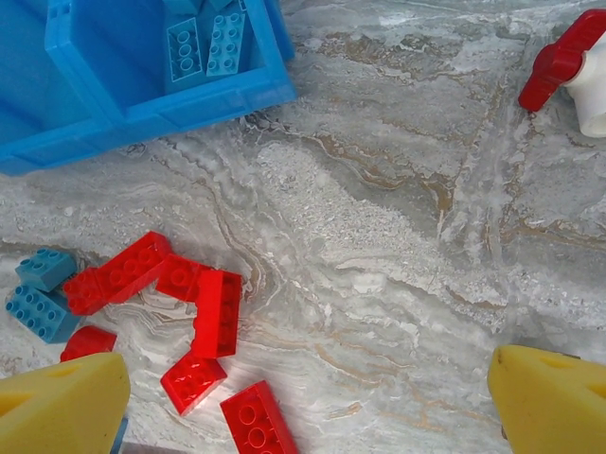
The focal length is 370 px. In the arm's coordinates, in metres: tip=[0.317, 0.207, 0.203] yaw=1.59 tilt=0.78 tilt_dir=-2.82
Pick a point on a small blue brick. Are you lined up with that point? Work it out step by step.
Small blue brick: at (49, 267)
Where the gripper would land, going straight down: (381, 346)
Error right in the picture ≈ -0.283 m
Error up in the picture ≈ 0.072 m
Picture right, in the arm's axes = (cos(yaw), sin(yaw)) = (cos(1.59), sin(1.59)) = (-0.019, 1.000)
Picture up, in the arm's axes = (-sin(yaw), cos(yaw)) = (-1.000, -0.019)
Move = error right × picture right + error up × picture up = -0.283 × (-0.019, 1.000) + 0.072 × (-1.000, -0.019) = (-0.067, -0.284) m
New position = tip + move = (0.317, 0.207) + (-0.067, -0.284) = (0.250, -0.077) m
Length of the move = √((-0.067)² + (-0.284)²) = 0.292 m
Lined up (within 0.02 m)? 0.292 ≥ 0.02, so no
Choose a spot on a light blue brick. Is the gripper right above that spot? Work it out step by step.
Light blue brick: at (232, 33)
Where the gripper would land, going straight down: (381, 346)
Error right in the picture ≈ -0.108 m
Error up in the picture ≈ 0.276 m
Picture right, in the arm's axes = (cos(yaw), sin(yaw)) = (cos(1.59), sin(1.59)) = (-0.019, 1.000)
Picture up, in the arm's axes = (-sin(yaw), cos(yaw)) = (-1.000, -0.019)
Move = error right × picture right + error up × picture up = -0.108 × (-0.019, 1.000) + 0.276 × (-1.000, -0.019) = (-0.274, -0.113) m
New position = tip + move = (0.317, 0.207) + (-0.274, -0.113) = (0.043, 0.094) m
Length of the move = √((-0.274)² + (-0.113)²) = 0.296 m
Lined up (within 0.02 m)? 0.296 ≥ 0.02, so no
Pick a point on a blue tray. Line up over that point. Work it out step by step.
Blue tray: at (91, 85)
Where the gripper would land, going straight down: (381, 346)
Error right in the picture ≈ -0.196 m
Error up in the picture ≈ 0.199 m
Picture right, in the arm's axes = (cos(yaw), sin(yaw)) = (cos(1.59), sin(1.59)) = (-0.019, 1.000)
Picture up, in the arm's axes = (-sin(yaw), cos(yaw)) = (-1.000, -0.019)
Move = error right × picture right + error up × picture up = -0.196 × (-0.019, 1.000) + 0.199 × (-1.000, -0.019) = (-0.195, -0.200) m
New position = tip + move = (0.317, 0.207) + (-0.195, -0.200) = (0.122, 0.007) m
Length of the move = √((-0.195)² + (-0.200)²) = 0.279 m
Lined up to begin with (within 0.02 m)? 0.279 ≥ 0.02, so no
